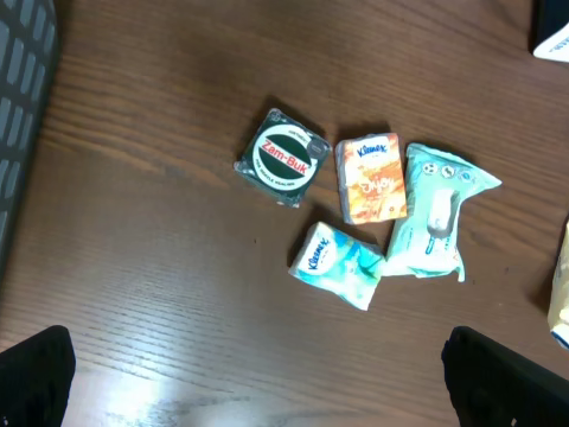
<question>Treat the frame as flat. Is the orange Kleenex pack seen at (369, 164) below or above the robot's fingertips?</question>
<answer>Above</answer>
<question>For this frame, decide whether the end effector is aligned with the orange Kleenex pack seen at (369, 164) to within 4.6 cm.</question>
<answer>No</answer>
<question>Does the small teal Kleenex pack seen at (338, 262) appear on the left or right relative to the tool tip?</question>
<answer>Right</answer>
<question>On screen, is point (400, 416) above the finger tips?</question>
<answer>No</answer>
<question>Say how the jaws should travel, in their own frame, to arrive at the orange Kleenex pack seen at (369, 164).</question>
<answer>Right by 10 cm / down by 3 cm / forward by 24 cm</answer>
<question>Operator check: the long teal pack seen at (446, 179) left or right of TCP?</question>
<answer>Right</answer>
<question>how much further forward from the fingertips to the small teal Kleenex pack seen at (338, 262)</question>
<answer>~20 cm</answer>
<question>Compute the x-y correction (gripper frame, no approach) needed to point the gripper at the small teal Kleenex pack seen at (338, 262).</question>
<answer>Right by 7 cm / down by 11 cm</answer>
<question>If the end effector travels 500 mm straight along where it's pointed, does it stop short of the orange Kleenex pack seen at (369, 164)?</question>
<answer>No</answer>
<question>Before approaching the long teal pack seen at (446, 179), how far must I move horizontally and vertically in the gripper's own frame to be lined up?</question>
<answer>Right by 17 cm / down by 5 cm</answer>
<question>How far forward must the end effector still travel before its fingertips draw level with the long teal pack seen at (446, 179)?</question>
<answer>~24 cm</answer>
